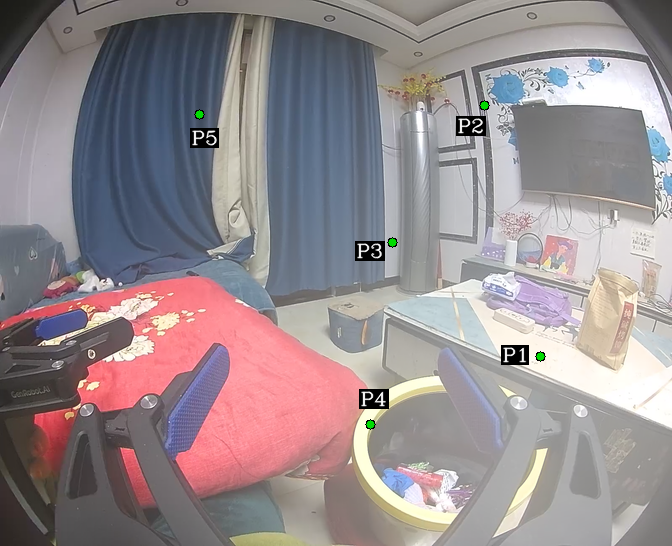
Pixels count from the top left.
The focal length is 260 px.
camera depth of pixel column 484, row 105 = 5.6 ft
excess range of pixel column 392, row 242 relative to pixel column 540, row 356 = 6.8 ft
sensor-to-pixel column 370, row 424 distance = 1.0 ft
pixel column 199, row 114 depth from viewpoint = 4.8 ft
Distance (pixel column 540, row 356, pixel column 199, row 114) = 7.6 ft
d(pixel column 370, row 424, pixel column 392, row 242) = 7.9 ft
